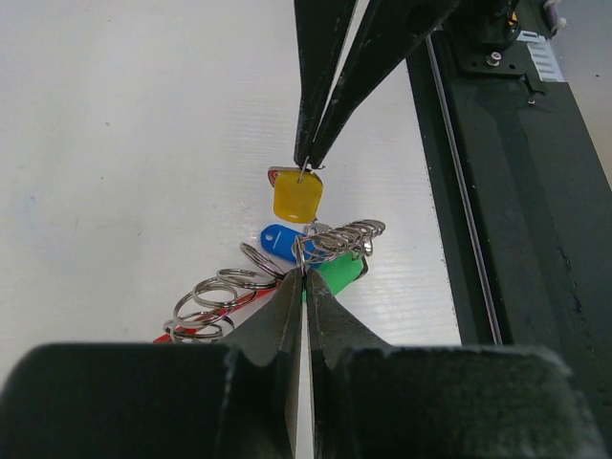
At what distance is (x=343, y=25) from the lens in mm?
106

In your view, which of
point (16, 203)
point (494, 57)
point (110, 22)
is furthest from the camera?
point (494, 57)

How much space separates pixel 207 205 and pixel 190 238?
28mm

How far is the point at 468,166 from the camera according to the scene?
32.1 cm

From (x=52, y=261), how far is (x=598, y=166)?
0.447 metres

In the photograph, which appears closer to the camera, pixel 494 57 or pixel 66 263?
pixel 66 263

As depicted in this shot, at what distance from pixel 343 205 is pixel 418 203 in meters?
0.061

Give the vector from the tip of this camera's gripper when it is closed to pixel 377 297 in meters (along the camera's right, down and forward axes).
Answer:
(0.051, 0.027, 0.117)

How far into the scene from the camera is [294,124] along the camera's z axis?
312mm

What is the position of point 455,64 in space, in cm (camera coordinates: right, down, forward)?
(14.4, -16.7, 36.3)

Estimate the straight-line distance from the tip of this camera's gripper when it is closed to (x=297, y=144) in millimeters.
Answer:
54

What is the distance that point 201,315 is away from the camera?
242mm

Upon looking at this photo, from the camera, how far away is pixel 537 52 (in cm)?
38.7

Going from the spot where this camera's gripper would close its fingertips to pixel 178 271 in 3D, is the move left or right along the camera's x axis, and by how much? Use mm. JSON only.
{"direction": "left", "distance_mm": 86}

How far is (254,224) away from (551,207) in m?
0.246

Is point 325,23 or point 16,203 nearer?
point 325,23

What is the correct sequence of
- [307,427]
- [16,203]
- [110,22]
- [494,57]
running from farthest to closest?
[494,57], [110,22], [16,203], [307,427]

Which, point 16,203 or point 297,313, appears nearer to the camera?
point 297,313

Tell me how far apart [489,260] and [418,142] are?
115 mm

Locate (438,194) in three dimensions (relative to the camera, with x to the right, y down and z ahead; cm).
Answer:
(10.8, -3.4, 31.0)

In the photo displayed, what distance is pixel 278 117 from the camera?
31.3 cm

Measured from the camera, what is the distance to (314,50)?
11.4 centimetres

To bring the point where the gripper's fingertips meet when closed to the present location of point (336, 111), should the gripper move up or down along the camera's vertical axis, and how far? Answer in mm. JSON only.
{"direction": "up", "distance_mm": 61}

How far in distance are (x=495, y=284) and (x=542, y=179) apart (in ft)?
0.367

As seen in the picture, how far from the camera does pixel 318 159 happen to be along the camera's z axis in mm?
155

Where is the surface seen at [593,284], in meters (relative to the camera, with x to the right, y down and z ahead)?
(0.222, 0.038, 0.288)

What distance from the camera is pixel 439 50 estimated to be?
0.370 metres
